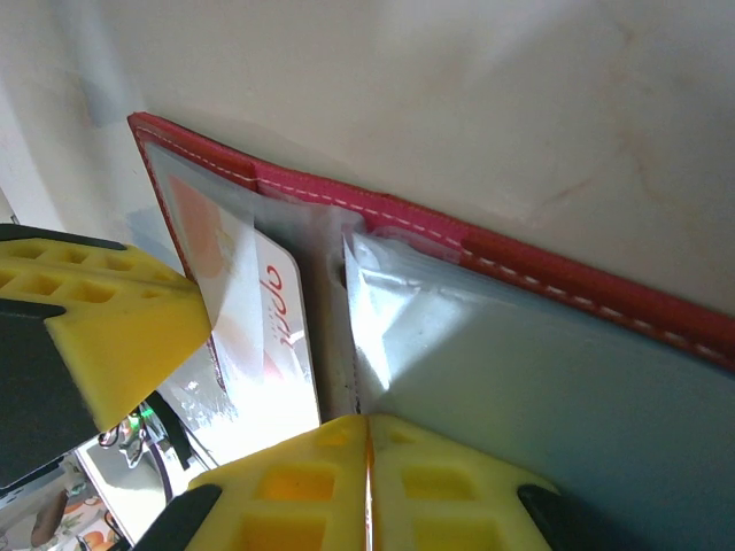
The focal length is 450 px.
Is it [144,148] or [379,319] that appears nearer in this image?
[379,319]

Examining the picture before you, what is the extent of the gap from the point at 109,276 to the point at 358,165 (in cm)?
9.4

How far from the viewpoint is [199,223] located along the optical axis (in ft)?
0.352

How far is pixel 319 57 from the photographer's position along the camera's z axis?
64mm

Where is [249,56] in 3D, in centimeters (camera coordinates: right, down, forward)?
(-2.0, -3.7, 7.6)

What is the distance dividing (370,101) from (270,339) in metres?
0.064

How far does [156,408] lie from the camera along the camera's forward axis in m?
0.318

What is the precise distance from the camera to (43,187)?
296 mm

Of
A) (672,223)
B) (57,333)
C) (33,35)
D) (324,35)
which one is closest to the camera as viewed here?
(672,223)

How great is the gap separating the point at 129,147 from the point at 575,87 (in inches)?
5.38

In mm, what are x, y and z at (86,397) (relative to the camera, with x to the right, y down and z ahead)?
(-70, 31, 113)

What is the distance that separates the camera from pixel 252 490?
6.2 cm

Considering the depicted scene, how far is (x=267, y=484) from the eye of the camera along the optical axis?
67 mm

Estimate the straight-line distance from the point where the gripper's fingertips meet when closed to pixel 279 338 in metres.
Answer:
0.029

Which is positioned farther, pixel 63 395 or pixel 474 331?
pixel 63 395

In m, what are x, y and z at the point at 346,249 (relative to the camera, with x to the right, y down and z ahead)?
(-0.003, -0.004, 0.072)

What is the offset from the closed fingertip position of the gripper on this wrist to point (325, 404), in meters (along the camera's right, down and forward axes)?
(-0.011, -0.003, 0.014)

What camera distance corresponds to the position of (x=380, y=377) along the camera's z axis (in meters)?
0.081

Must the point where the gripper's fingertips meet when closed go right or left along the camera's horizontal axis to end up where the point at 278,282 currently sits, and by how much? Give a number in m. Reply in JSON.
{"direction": "left", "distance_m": 0.018}

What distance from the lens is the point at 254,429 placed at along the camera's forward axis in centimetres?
17.1

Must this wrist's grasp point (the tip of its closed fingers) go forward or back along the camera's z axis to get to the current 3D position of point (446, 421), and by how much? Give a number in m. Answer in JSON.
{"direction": "back", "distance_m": 0.019}

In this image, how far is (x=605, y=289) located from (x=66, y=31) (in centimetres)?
16.3

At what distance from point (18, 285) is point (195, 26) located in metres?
0.081

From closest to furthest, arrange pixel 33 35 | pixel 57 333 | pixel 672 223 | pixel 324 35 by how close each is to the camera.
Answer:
pixel 672 223 → pixel 324 35 → pixel 57 333 → pixel 33 35

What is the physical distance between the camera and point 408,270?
2.52 inches

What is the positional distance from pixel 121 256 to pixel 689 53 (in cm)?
14.7

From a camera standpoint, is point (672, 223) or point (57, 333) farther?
point (57, 333)
